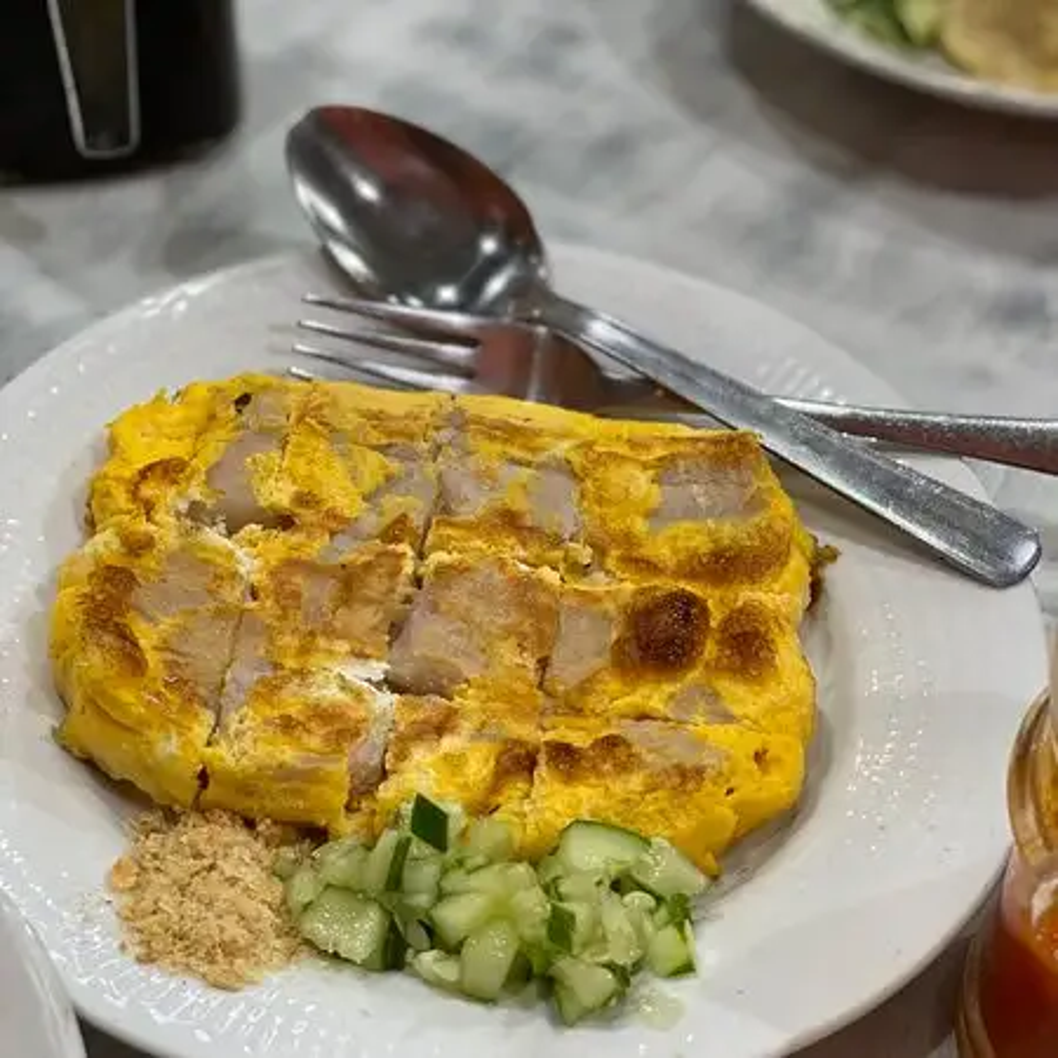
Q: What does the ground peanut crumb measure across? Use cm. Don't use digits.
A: Four centimetres
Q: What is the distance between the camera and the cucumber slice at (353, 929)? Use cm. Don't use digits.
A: Fifty-one centimetres
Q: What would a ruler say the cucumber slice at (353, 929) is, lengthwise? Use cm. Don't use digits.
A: Two centimetres
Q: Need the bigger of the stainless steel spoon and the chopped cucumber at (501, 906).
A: The stainless steel spoon
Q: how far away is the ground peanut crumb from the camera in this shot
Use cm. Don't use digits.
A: Fifty-one centimetres
